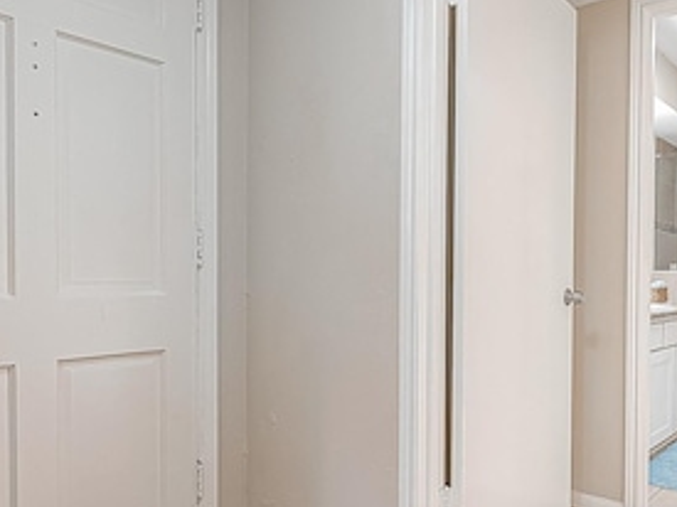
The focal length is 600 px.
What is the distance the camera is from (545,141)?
204 centimetres

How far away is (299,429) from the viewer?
6.34 ft

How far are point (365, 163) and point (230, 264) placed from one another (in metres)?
0.62

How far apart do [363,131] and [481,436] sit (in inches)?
38.1

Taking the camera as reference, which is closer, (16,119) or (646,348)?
(16,119)

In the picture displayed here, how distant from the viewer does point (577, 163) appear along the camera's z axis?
2419mm

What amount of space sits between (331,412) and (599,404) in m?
1.21

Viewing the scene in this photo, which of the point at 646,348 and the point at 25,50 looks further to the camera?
the point at 646,348

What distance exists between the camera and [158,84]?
196 centimetres

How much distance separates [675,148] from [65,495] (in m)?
4.77

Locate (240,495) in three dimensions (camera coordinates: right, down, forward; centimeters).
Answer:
(-31, 83, 209)

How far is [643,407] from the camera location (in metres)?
2.23

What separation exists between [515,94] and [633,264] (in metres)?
0.91

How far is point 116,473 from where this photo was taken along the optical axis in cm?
185

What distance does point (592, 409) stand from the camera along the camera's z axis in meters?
2.34

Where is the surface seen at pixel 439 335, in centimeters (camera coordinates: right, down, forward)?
(30, 23, 166)

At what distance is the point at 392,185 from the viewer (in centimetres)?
169

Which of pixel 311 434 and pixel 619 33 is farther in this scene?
pixel 619 33

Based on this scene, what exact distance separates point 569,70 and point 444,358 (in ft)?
4.24

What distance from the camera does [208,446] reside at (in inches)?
79.3

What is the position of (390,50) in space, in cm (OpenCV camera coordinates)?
(17, -56, 171)
